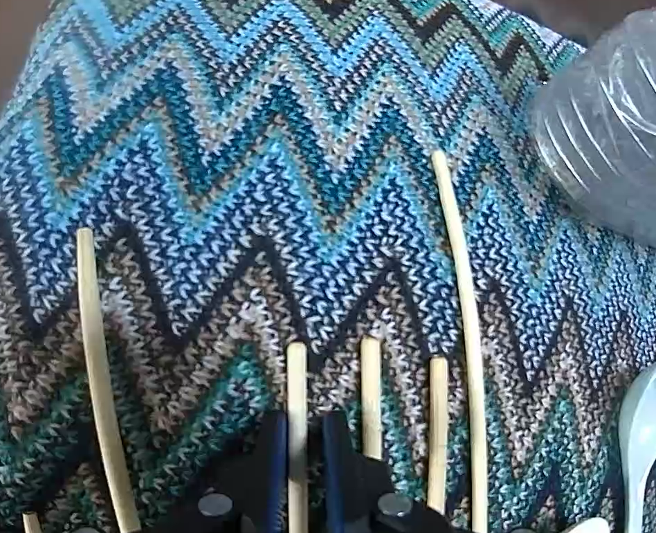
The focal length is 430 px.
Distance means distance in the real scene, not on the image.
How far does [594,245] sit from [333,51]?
145mm

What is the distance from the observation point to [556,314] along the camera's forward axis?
0.508ft

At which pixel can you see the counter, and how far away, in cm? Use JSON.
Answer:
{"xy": [241, 121], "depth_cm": 13.9}

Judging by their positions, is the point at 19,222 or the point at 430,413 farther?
the point at 430,413

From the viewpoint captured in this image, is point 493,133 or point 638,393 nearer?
point 638,393

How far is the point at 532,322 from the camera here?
150 millimetres

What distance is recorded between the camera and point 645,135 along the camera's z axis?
0.120 meters

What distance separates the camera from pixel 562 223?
171 millimetres

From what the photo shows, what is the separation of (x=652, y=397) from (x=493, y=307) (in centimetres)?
8.9

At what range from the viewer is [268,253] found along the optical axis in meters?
0.129

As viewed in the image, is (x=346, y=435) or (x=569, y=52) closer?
(x=346, y=435)

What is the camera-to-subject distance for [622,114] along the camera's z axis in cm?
12.5

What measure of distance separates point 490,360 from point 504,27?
19.1 cm

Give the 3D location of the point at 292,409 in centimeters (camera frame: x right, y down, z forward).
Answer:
(-1.0, 4.1, 11.7)

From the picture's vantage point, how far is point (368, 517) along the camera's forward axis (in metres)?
0.072

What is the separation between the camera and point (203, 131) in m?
0.133

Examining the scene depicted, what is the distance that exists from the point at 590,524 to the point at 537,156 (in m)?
0.159

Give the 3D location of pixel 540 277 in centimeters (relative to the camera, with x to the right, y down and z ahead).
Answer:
(8.6, 0.3, 15.7)
